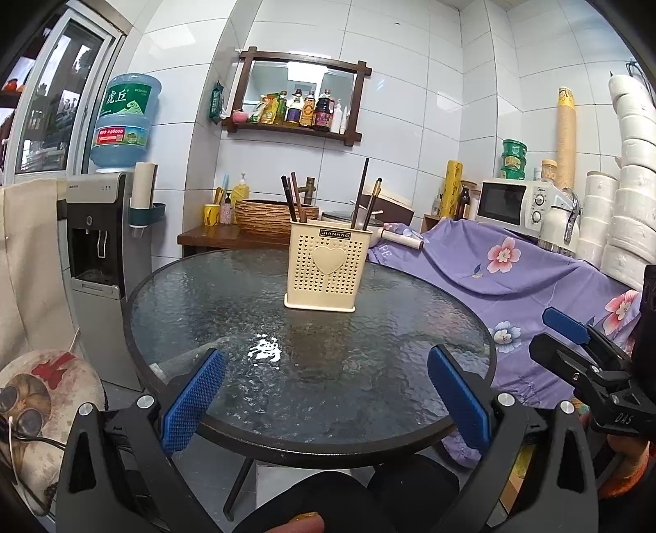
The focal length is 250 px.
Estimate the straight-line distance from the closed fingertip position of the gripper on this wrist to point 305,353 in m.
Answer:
0.22

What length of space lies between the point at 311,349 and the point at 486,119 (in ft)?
5.26

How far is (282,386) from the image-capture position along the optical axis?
0.860ft

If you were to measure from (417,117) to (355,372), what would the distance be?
158.1 centimetres

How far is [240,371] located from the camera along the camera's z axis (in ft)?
0.89

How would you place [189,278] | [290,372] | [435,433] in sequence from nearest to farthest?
[435,433] < [290,372] < [189,278]

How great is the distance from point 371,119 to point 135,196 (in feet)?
4.21

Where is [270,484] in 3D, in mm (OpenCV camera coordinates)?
(-201, 734, 642)

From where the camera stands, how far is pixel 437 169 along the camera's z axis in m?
1.41

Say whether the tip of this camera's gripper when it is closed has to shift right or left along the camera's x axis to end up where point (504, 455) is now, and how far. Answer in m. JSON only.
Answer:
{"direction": "right", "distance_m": 0.048}

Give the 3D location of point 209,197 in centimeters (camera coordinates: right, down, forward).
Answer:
(-63.9, -42.4, 120.9)

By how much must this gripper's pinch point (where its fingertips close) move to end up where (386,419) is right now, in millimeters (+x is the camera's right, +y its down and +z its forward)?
(62, 118, 101)

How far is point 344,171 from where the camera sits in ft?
4.43

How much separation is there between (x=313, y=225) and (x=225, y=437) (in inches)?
12.99

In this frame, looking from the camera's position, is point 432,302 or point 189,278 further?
point 432,302

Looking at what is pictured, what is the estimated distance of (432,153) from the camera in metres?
1.38

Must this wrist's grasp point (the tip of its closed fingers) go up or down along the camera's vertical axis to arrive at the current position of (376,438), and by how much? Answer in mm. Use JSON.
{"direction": "down", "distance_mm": 124}

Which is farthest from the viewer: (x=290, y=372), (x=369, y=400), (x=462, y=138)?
(x=462, y=138)

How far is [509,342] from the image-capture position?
634mm

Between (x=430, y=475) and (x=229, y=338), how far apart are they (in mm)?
387

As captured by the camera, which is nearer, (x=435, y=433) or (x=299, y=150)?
(x=435, y=433)

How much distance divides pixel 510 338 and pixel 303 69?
1656 millimetres

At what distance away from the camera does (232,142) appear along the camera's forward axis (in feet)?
3.93

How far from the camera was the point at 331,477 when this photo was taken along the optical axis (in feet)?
1.05

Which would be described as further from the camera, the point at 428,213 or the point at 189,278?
the point at 428,213

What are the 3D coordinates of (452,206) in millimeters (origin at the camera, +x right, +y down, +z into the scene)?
(725, -405, 1295)

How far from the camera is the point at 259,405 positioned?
0.748 ft
